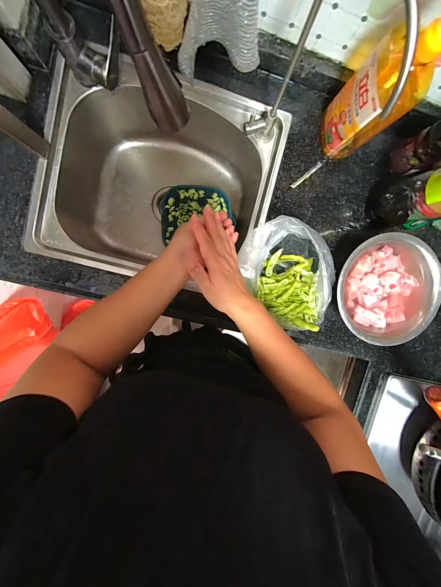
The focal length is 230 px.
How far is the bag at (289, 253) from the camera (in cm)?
48.7
